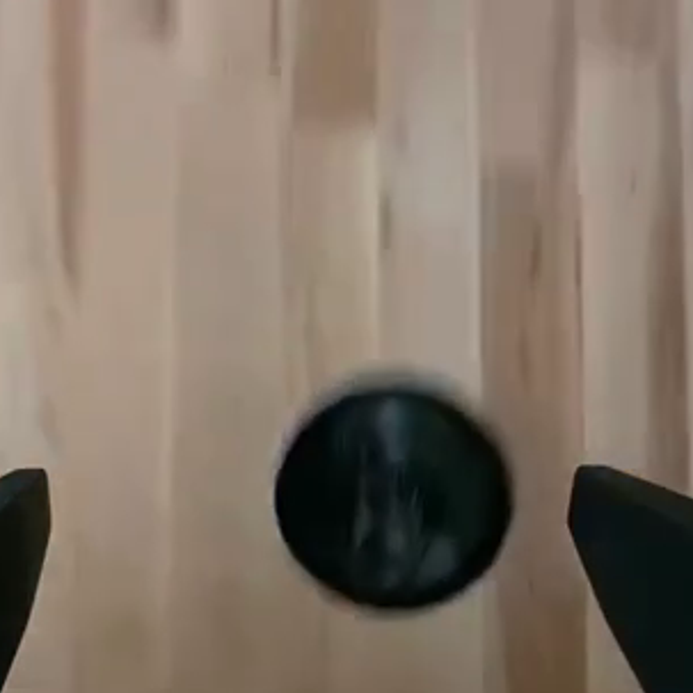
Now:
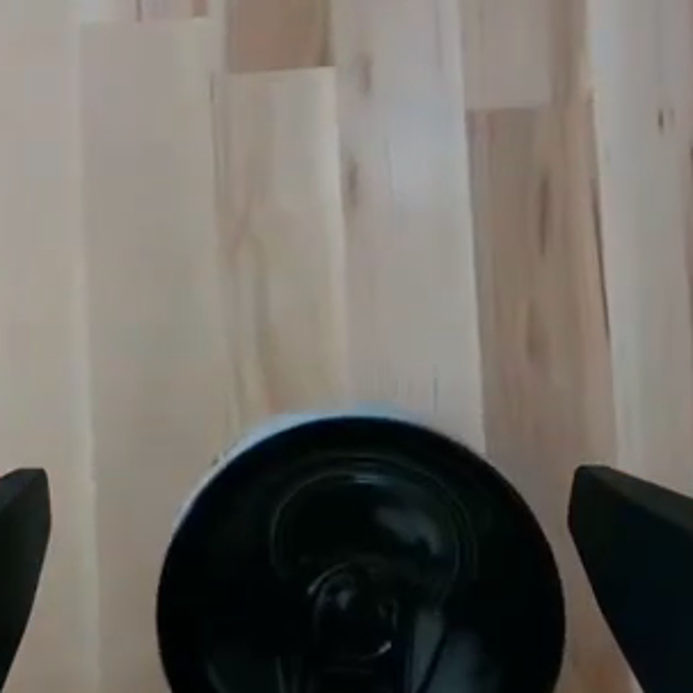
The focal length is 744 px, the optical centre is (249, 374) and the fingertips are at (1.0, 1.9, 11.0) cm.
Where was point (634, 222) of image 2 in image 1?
[607, 266]
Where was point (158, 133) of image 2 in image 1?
[237, 170]
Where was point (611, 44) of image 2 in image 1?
[596, 123]
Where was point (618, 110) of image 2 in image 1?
[599, 178]
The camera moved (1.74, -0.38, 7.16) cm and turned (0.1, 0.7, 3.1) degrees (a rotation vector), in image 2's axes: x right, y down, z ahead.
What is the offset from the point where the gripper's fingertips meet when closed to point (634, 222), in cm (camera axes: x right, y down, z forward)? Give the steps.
In image 1: (607, 266)
Lens distortion: small
Without the rotation = (607, 266) rotated by (-0.1, -0.7, -3.1) degrees = (590, 249)
Disparity in x = 590 − 634 = -44 px
Pixels from centre = 590 − 249 = 341 px
Depth = (focal length × move right − pixels from centre × move ahead) / disparity = (744 × 1.74 − 341 × 7.16) / (-44) = (1294.56 − 2441.56) / (-44) = -1147 / (-44) = 26.1 cm
Right of the camera ≈ 13.7 cm
Down from the camera ≈ -5.4 cm
From the fingertips = (right, down, depth) − fingertips = (13.7, -5.4, 26.1) − (1.0, 1.9, 11.0) = (12.7, -7.3, 15.1) cm
Would closing now pinch that exact spot? no
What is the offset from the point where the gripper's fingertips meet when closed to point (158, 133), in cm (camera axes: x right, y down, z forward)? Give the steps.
In image 1: (237, 170)
Lens distortion: small
Without the rotation = (237, 170) rotated by (-0.1, -0.7, -3.1) degrees = (217, 173)
Disparity in x = 217 − 158 = 59 px
Pixels from centre = 217 − 249 = -32 px
Depth = (focal length × move right − pixels from centre × move ahead) / disparity = (744 × 1.74 − (-32) × 7.16) / 59 = (1294.56 − (-229.12)) / 59 = 1523.68 / 59 = 25.8 cm
Right of the camera = (x − centre x) × depth / focal length = (158 − 249) × 25.8 / 744 = -3.2 cm
Down from the camera = (y − centre y) × depth / focal length = (133 − 374) × 25.8 / 744 = -8.4 cm
From the fingertips = (right, down, depth) − fingertips = (-3.2, -8.4, 25.8) − (1.0, 1.9, 11.0) = (-4.2, -10.3, 14.8) cm
Would closing now pinch that exact spot? no
